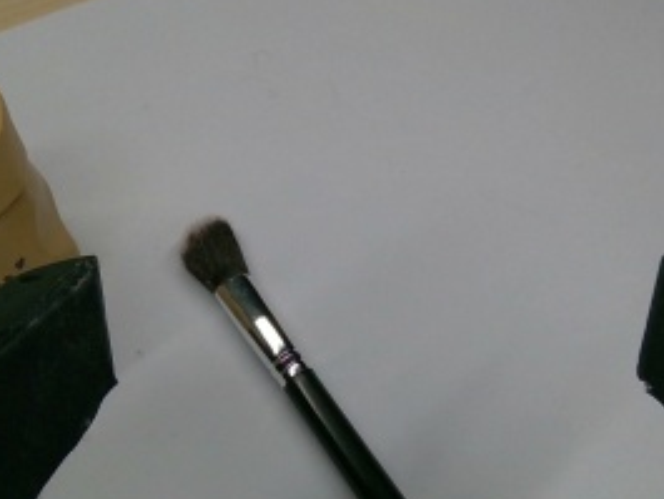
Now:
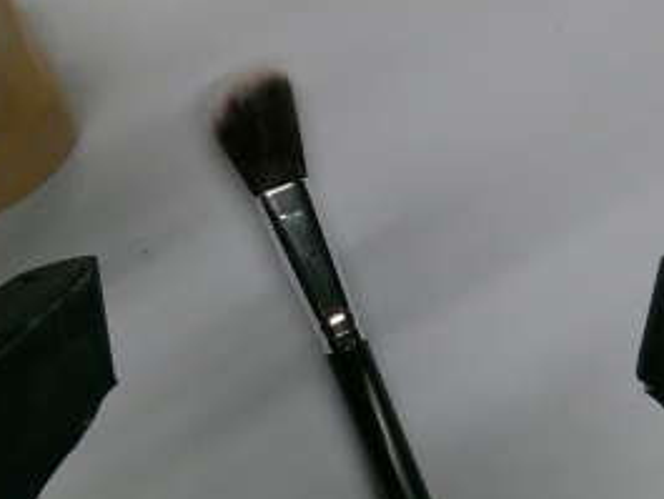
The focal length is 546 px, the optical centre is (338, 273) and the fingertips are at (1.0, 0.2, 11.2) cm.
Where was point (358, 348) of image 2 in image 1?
[306, 374]
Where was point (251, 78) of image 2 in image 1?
[202, 220]
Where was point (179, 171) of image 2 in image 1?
[159, 293]
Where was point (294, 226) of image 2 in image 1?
[241, 300]
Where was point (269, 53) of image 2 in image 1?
[215, 212]
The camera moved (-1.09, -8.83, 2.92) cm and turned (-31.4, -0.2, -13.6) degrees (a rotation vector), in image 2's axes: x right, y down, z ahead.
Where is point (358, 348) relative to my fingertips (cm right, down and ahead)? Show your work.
Match in image 1: (306, 374)
Lens distortion: small
With the camera's turn undone = (306, 374) rotated by (31.4, 0.2, 13.6) degrees = (320, 56)
Parallax in y = 56 - 348 = -292 px
Pixels from centre = 56 - 273 = -217 px
Depth = (focal length * move down - pixels from centre * move ahead) / parallax = (546 * (-8.83) - (-217) * 2.92) / (-292) = (-4821.18 - (-633.64)) / (-292) = -4187.54 / (-292) = 14.3 cm
Right of the camera = (x - centre x) * depth / focal length = (358 - 338) * 14.3 / 546 = 0.5 cm
Down from the camera = (y - centre y) * depth / focal length = (348 - 273) * 14.3 / 546 = 2.0 cm
Offset = (right, down, depth) - fingertips = (0.5, 2.0, 14.3) - (1.0, 0.2, 11.2) = (-0.5, 1.8, 3.1) cm
Between the fingers? no
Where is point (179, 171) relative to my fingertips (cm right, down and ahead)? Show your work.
Match in image 1: (159, 293)
Lens distortion: small
With the camera's turn undone = (159, 293) rotated by (31.4, 0.2, 13.6) degrees = (171, -85)
Parallax in y = -85 - 171 = -256 px
Pixels from centre = -85 - 273 = -358 px
Depth = (focal length * move down - pixels from centre * move ahead) / parallax = (546 * (-8.83) - (-358) * 2.92) / (-256) = (-4821.18 - (-1045.36)) / (-256) = -3775.82 / (-256) = 14.7 cm
Right of the camera = (x - centre x) * depth / focal length = (179 - 338) * 14.7 / 546 = -4.3 cm
Down from the camera = (y - centre y) * depth / focal length = (171 - 273) * 14.7 / 546 = -2.7 cm
Offset = (right, down, depth) - fingertips = (-4.3, -2.7, 14.7) - (1.0, 0.2, 11.2) = (-5.3, -2.9, 3.5) cm
Between the fingers? no
